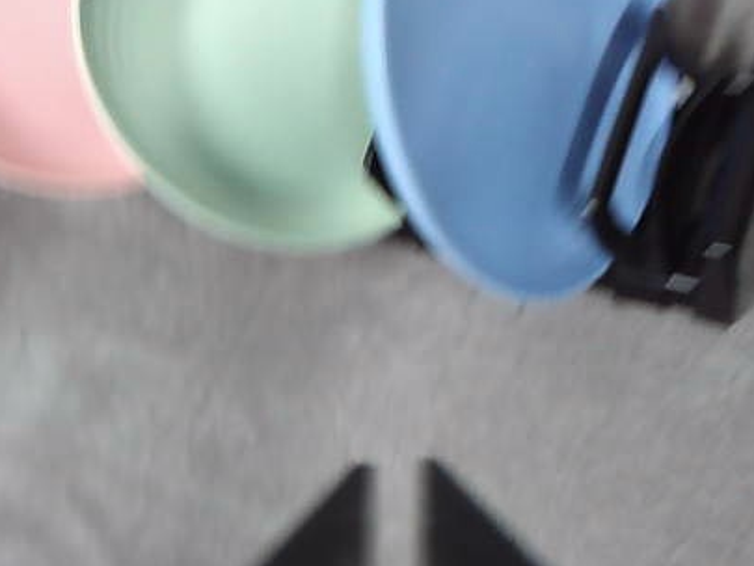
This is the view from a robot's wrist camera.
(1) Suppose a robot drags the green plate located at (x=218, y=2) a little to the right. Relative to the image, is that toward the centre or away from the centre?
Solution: Toward the centre
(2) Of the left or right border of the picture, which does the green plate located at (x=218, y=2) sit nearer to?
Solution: Left
